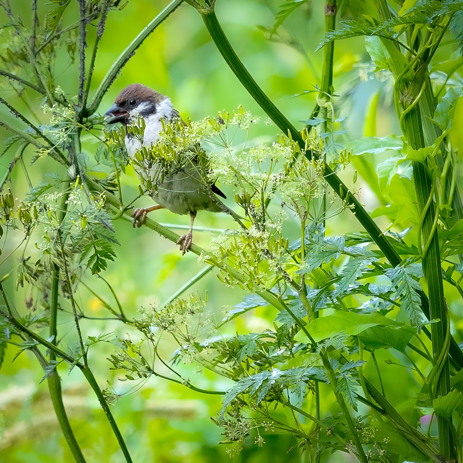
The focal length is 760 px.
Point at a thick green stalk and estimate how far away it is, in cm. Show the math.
Location: (430, 269)
Endpoints: (415, 107), (448, 457)
Size in pixels = sqrt((448 - 415)**2 + (457 - 107)**2) = 352 px
True size ~ 22.8 cm
Distance = focal length * true size / size in pixels = 760 * 22.8 / 352 = 49.2 cm
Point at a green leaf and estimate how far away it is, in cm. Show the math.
Location: (341, 325)
Endpoints: (294, 337), (393, 320)
Size in pixels = sqrt((393 - 294)**2 + (337 - 320)**2) = 100 px
True size ~ 6.4 cm
Distance = focal length * true size / size in pixels = 760 * 6.4 / 100 = 48.6 cm
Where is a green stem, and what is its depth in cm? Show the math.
Location: (295, 134)
Endpoints: (202, 15), (397, 264)
Size in pixels = sqrt((397 - 202)**2 + (264 - 15)**2) = 316 px
True size ~ 21.1 cm
Distance = focal length * true size / size in pixels = 760 * 21.1 / 316 = 50.7 cm
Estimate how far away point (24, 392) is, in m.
0.712
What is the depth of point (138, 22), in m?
0.751
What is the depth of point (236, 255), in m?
0.467
